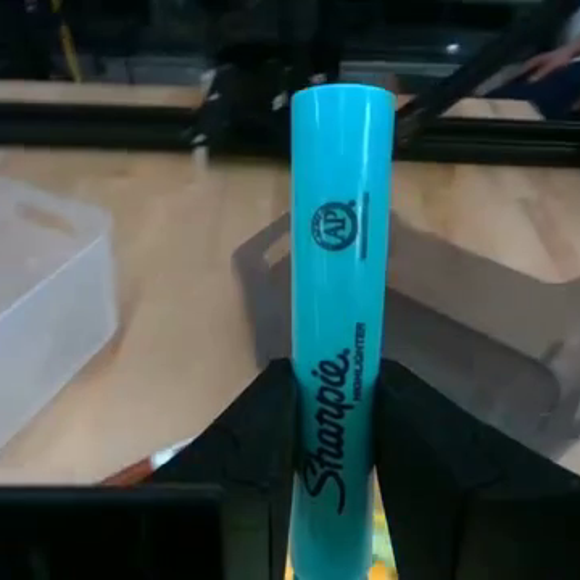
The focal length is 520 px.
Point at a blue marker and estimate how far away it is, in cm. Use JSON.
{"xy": [340, 111], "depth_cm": 8.2}
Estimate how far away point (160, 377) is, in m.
0.329
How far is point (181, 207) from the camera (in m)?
0.472
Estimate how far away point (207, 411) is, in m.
0.312
